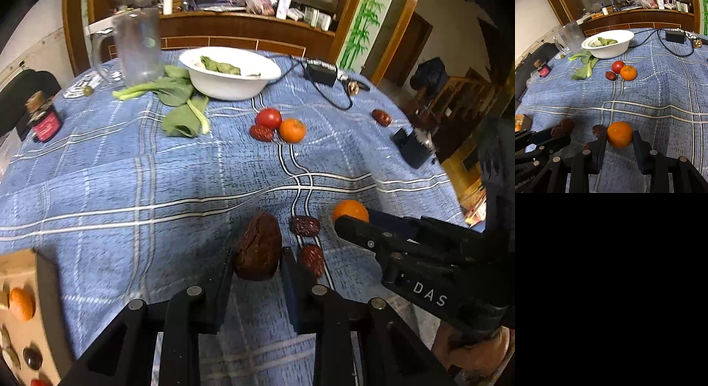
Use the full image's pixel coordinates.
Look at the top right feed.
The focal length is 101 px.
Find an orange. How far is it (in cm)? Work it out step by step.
Location: (619, 134)
Opposite edges: (607, 134), (633, 134)
Apparent size = 633 − 607 = 26 px
True size ≈ 3.0 cm
Distance = focal length × true size ÷ apparent size = 101 × 3.0 ÷ 26 = 11.7 cm
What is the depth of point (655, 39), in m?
0.271
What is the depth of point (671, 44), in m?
0.241
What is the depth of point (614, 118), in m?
0.159
